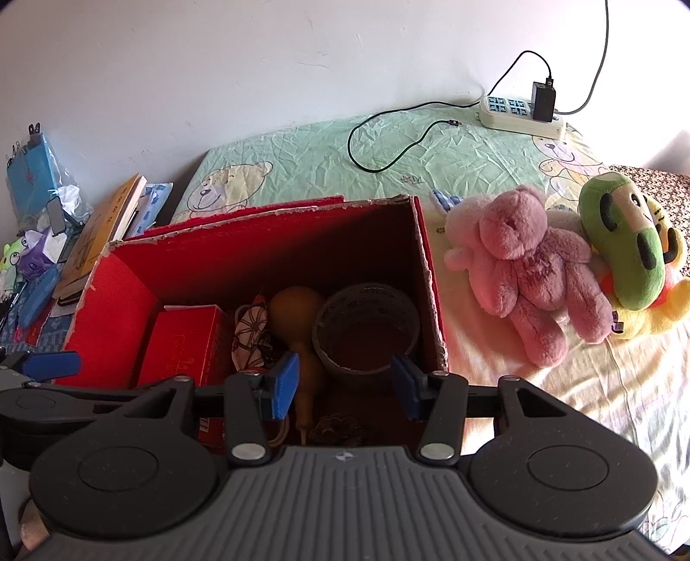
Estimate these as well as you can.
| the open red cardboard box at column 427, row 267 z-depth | 17.9 centimeters |
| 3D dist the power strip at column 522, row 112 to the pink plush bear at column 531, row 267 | 41.5 centimeters |
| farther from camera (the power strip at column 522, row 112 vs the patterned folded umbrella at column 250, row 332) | the power strip |
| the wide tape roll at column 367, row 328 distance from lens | 30.2 centimeters |
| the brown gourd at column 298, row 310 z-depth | 26.8 centimeters |
